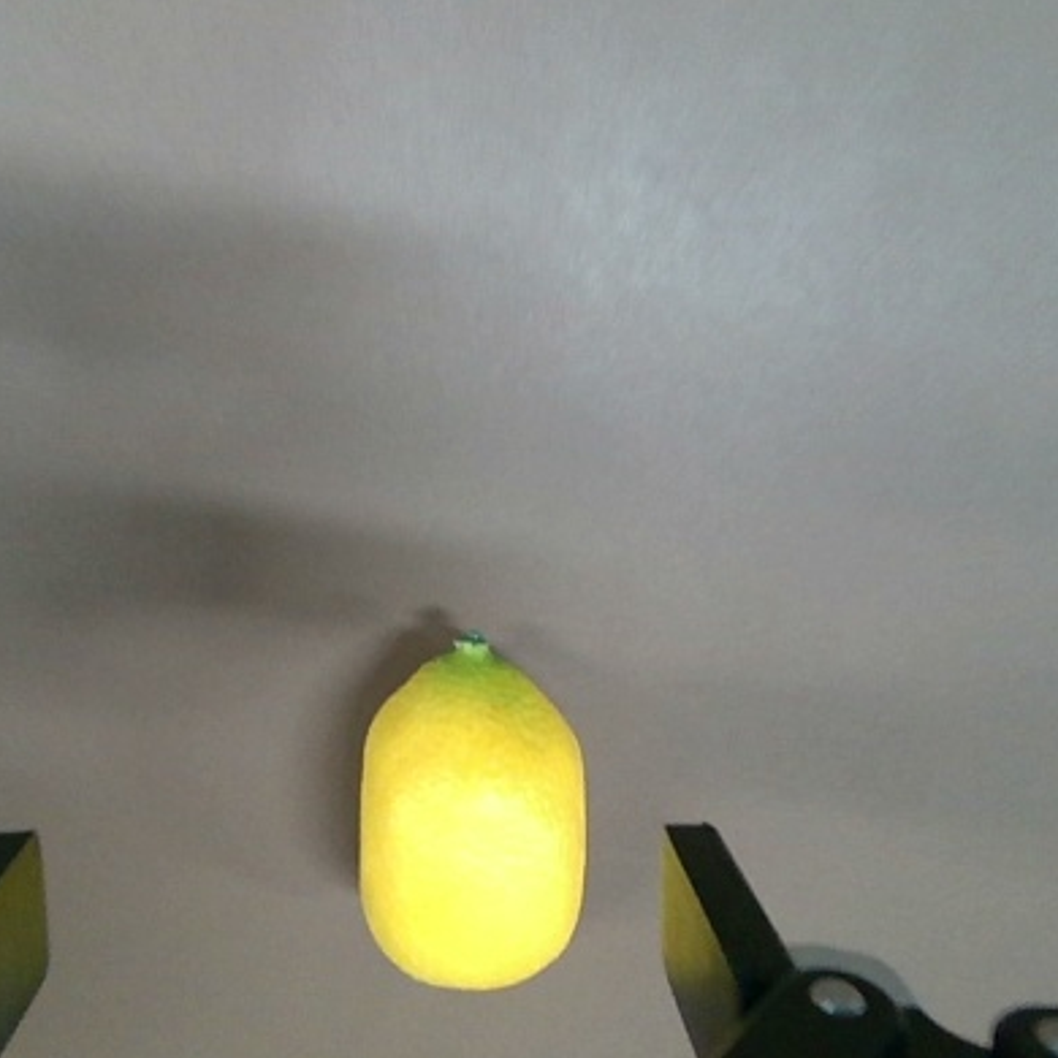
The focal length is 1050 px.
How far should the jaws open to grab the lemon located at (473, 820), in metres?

Around 0.054m, I'd say.

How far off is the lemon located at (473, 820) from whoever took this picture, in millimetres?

236mm or so.

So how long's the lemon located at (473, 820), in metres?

Maybe 0.084m.

